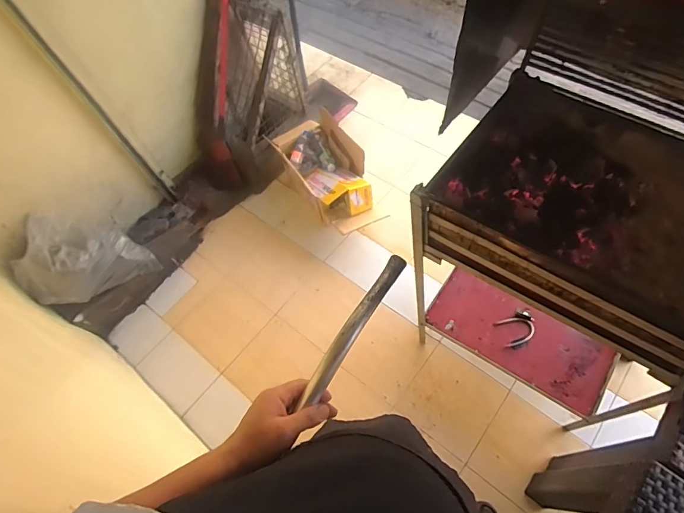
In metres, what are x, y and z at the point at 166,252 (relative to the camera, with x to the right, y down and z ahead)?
(-0.689, -0.018, 1.699)

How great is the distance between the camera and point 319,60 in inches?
94.47

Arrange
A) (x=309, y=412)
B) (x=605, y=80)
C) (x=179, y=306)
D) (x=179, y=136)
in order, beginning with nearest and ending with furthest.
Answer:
(x=309, y=412) < (x=605, y=80) < (x=179, y=306) < (x=179, y=136)

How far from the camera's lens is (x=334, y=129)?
5.781 feet

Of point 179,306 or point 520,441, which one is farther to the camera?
point 179,306

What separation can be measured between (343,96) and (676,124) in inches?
66.25

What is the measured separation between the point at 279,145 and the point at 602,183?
133.3cm

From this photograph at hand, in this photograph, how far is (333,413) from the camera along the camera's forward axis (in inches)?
22.51

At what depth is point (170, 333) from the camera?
63.01 inches

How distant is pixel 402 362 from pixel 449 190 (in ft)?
2.804

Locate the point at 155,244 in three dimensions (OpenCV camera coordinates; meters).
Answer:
(-0.733, -0.048, 1.700)

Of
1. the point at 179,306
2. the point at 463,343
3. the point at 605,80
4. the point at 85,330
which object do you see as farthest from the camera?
the point at 179,306

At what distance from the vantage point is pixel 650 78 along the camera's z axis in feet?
2.402

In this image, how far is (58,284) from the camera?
1.275 m

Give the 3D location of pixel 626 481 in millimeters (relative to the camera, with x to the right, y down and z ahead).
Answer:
(507, 400, 701)

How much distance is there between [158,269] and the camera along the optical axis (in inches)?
64.66

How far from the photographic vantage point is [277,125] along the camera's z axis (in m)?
1.919

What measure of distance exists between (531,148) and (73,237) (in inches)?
53.69

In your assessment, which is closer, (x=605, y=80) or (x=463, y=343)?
(x=605, y=80)

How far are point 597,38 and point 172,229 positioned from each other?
1.603 metres

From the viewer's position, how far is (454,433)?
53.56 inches

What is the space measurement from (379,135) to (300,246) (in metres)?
0.631
